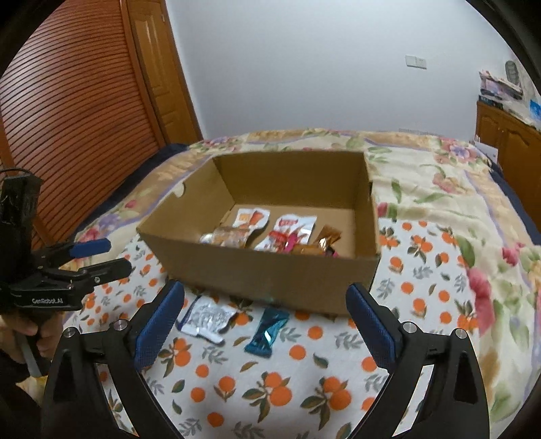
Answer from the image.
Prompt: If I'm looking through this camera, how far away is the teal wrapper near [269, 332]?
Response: 226 millimetres

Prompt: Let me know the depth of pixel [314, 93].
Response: 1361 millimetres

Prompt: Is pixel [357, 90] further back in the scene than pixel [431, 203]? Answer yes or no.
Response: yes

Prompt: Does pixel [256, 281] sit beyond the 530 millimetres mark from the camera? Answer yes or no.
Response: no

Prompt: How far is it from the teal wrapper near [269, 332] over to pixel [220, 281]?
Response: 92 millimetres

